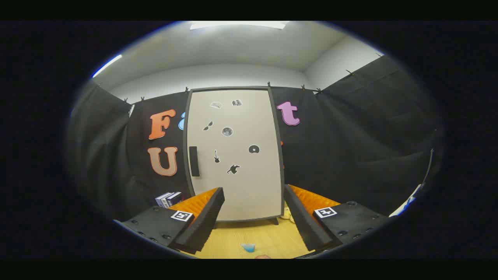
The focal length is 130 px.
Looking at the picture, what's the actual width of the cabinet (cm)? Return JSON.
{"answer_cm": 38.8}
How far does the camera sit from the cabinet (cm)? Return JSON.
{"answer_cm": 51.1}
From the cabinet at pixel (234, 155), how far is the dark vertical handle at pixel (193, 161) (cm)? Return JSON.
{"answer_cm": 16.9}
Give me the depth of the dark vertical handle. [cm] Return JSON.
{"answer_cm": 46.8}
